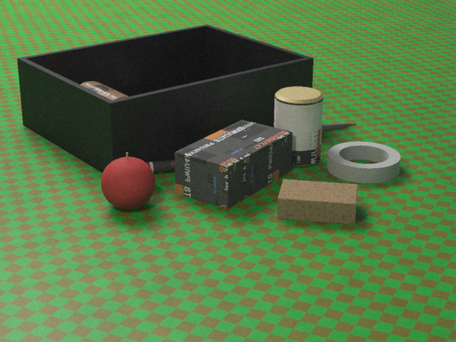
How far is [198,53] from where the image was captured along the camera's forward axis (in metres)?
1.723

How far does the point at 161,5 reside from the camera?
2433 mm

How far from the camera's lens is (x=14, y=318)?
97.8cm

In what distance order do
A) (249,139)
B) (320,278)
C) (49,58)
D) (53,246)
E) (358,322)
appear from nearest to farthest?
(358,322), (320,278), (53,246), (249,139), (49,58)

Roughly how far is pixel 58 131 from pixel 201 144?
285mm

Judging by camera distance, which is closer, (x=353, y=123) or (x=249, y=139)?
(x=249, y=139)

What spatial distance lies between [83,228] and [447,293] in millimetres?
473

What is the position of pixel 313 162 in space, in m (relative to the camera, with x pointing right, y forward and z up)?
(0.133, 1.380, 0.013)

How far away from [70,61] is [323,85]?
1.682 feet

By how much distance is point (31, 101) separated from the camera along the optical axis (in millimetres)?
1495

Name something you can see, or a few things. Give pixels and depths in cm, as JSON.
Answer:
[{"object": "can", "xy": [301, 121], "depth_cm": 134.4}, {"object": "box", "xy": [317, 201], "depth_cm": 119.1}]

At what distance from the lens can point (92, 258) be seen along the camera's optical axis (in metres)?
1.105

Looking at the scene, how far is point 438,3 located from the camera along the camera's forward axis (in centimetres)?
247.0

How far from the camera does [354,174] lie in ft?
4.340

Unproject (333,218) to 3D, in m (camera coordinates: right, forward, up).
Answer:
(0.141, 1.196, -0.064)

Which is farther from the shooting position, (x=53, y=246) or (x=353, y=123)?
(x=353, y=123)

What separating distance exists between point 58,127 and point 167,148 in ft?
0.640

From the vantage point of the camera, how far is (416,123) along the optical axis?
1566 millimetres
